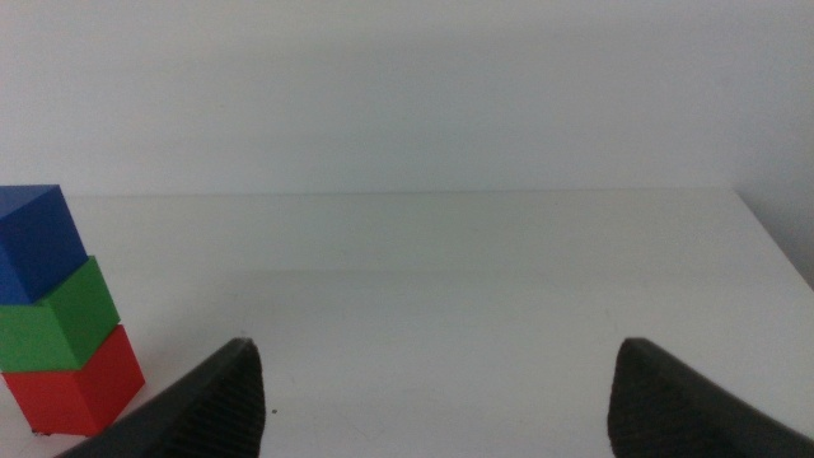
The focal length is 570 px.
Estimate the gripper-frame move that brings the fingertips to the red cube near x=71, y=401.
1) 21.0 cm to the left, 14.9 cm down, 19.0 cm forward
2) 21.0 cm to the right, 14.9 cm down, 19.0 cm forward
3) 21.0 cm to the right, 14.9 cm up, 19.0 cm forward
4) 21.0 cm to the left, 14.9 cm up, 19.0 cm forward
1
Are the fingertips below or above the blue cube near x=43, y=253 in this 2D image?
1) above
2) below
2
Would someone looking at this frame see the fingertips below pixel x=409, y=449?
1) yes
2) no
2
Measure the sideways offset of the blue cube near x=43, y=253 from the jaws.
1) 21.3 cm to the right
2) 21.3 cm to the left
2
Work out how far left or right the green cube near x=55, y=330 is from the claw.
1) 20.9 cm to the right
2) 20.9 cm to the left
2
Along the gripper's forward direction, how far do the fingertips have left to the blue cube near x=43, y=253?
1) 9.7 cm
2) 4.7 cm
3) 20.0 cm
3
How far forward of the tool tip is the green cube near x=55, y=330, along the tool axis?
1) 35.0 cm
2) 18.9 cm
2
